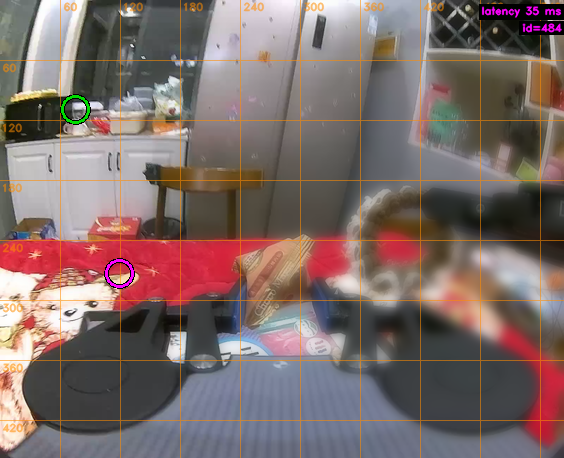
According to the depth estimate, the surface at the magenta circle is 34.3 centimetres from the camera.
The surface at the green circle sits 130.7 centimetres from the camera.
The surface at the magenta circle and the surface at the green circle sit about 179.5 centimetres from each other.
